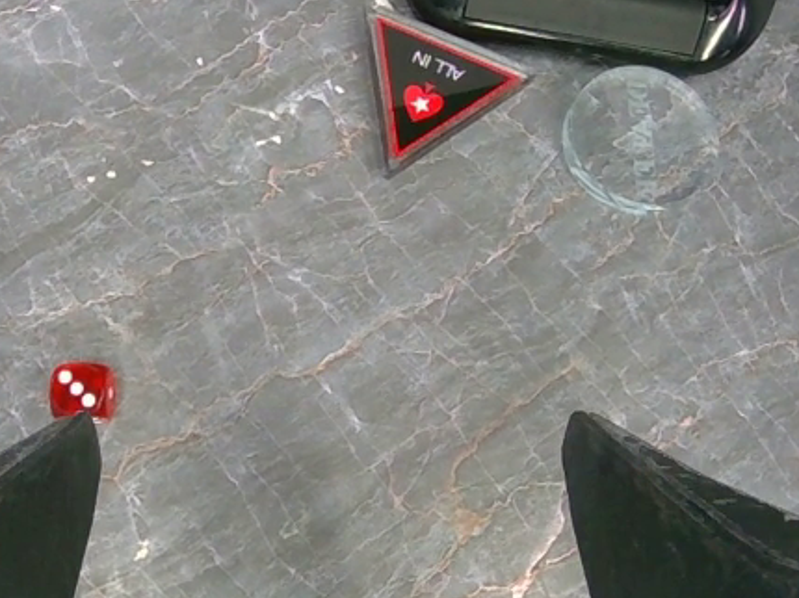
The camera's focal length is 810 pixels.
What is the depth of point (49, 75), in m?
0.296
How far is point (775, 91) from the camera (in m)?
0.316
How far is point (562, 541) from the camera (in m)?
0.268
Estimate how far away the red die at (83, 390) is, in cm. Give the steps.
Actual size: about 1.9 cm
Endpoints: (51, 390), (114, 390)
Size in the image = 114 - 51 = 63 px
Depth = focal length * actual size / size in the image = 810 * 1.9 / 63 = 24.4 cm
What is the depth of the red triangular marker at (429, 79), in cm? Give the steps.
Actual size: about 5.5 cm
Endpoints: (383, 9), (461, 127)
Size in the image = sqrt((461 - 383)^2 + (127 - 9)^2) = 141 px
Depth = focal length * actual size / size in the image = 810 * 5.5 / 141 = 31.6 cm
